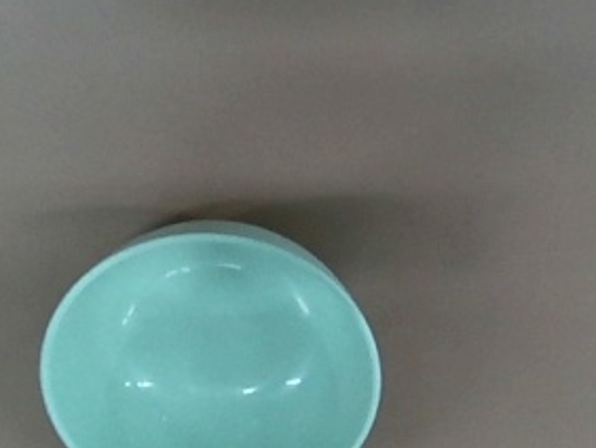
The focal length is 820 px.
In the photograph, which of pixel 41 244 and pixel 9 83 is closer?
pixel 9 83

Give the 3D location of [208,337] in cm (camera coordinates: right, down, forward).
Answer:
(-4.0, 5.1, 36.8)

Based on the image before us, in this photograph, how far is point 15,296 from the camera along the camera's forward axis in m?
0.367

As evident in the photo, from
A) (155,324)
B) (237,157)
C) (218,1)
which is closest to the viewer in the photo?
(218,1)

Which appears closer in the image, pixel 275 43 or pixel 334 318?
pixel 275 43

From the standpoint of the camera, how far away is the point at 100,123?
1.097ft

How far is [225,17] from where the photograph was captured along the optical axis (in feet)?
1.044

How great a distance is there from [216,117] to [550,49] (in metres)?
0.136

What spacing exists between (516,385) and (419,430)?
0.052 m

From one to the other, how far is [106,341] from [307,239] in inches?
3.85

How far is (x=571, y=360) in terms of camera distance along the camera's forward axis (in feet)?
1.260

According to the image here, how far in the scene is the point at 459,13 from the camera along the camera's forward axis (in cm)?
31.9

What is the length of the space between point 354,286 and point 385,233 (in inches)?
1.16

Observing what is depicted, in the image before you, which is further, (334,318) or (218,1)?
(334,318)

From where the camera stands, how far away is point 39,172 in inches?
13.49

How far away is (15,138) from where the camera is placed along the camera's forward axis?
0.336 meters

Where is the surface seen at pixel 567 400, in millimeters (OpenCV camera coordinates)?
(131, 86, 393)

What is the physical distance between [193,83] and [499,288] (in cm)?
16.3

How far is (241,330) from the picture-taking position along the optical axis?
36.8 centimetres

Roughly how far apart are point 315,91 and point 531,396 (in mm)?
184

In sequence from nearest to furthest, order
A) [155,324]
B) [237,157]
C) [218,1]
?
[218,1] < [237,157] < [155,324]

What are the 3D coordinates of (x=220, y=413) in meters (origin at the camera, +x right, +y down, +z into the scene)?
(-0.036, 0.088, 0.377)

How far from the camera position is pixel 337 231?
35.6 centimetres
